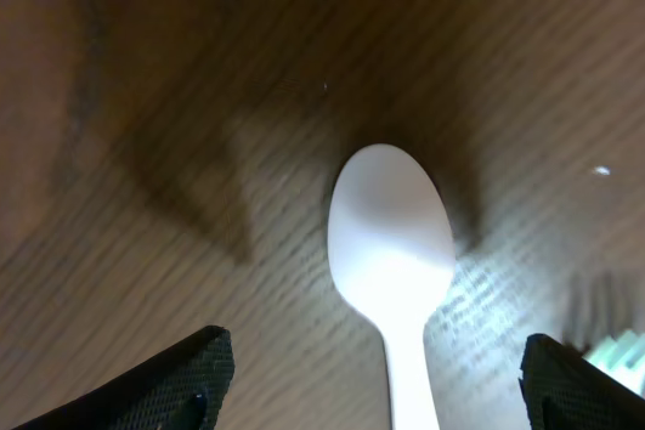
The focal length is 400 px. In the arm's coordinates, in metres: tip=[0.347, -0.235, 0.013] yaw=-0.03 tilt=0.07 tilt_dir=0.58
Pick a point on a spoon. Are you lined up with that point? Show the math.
Spoon: pixel (392, 256)
Where the gripper would land: (369, 309)
Error right in the image: about 0.005 m
Error up in the image: about 0.017 m
Image right, in the arm's axes = (cos(yaw), sin(yaw)) = (cos(-0.03), sin(-0.03)) = (1.000, -0.030)
Image up, in the arm's axes = (-sin(yaw), cos(yaw)) = (0.030, 1.000)
Move = error right * image right + error up * image up = 0.005 * (1.000, -0.030) + 0.017 * (0.030, 1.000) = (0.006, 0.017) m
Target = tip + move = (0.347, -0.235) + (0.006, 0.017) = (0.353, -0.218) m
Length of the move = sqrt(0.006^2 + 0.017^2) = 0.018 m
Lined up (within 0.02 m)? 0.018 < 0.02, so yes
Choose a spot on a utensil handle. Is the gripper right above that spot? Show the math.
Utensil handle: pixel (414, 414)
Where the gripper would land: (369, 309)
Error right in the image: about 0.015 m
Error up in the image: about -0.049 m
Image right, in the arm's axes = (cos(yaw), sin(yaw)) = (cos(-0.03), sin(-0.03)) = (1.000, -0.030)
Image up, in the arm's axes = (-sin(yaw), cos(yaw)) = (0.030, 1.000)
Move = error right * image right + error up * image up = 0.015 * (1.000, -0.030) + (-0.049) * (0.030, 1.000) = (0.014, -0.049) m
Target = tip + move = (0.347, -0.235) + (0.014, -0.049) = (0.361, -0.284) m
Length of the move = sqrt(0.014^2 + (-0.049)^2) = 0.051 m
Lined up (within 0.02 m)? 0.051 >= 0.02, so no
